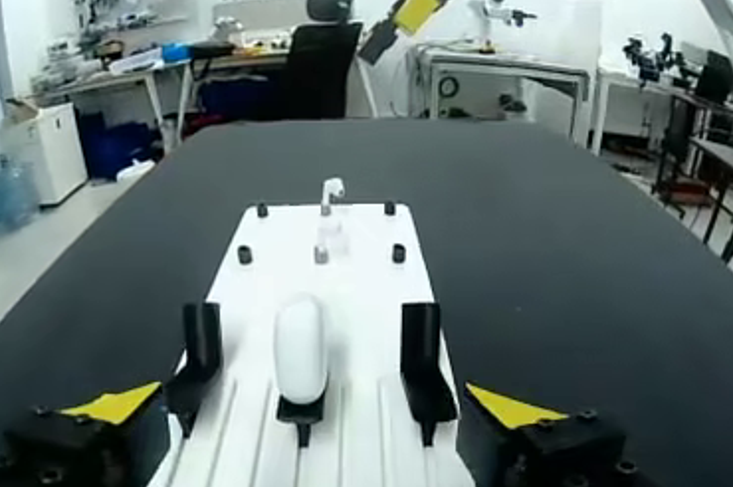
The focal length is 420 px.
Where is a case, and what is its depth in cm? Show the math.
Location: (302, 343)
Edge pixels: (301, 297), (301, 404)
Span in the image = 404 - 297 = 107 px
Actual span ≈ 4.9 cm
Distance = focal length * actual span / span in the image = 420 * 4.9 / 107 = 19.2 cm
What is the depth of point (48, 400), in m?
0.211
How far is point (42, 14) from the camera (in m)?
2.729
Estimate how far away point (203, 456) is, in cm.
17.9
